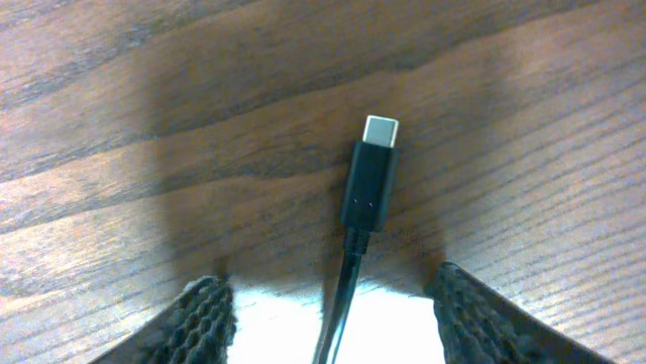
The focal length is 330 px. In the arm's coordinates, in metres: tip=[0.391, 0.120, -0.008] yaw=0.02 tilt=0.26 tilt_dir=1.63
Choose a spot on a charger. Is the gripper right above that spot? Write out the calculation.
Charger: pixel (372, 182)
Spot straight below the gripper: (319, 291)
Offset right in the picture ≈ 0.014 m
Offset up in the picture ≈ 0.035 m
Picture right, in the arm's axes = (cos(yaw), sin(yaw)) = (cos(0.02), sin(0.02)) = (1.000, 0.020)
Picture up, in the arm's axes = (-sin(yaw), cos(yaw)) = (-0.020, 1.000)
Move = offset right × picture right + offset up × picture up = 0.014 × (1.000, 0.020) + 0.035 × (-0.020, 1.000) = (0.013, 0.035) m
Target = tip + move = (0.391, 0.120) + (0.013, 0.035) = (0.404, 0.155) m
Length of the move = √(0.013² + 0.035²) = 0.037 m
Lined up (within 0.02 m)? 0.037 ≥ 0.02, so no
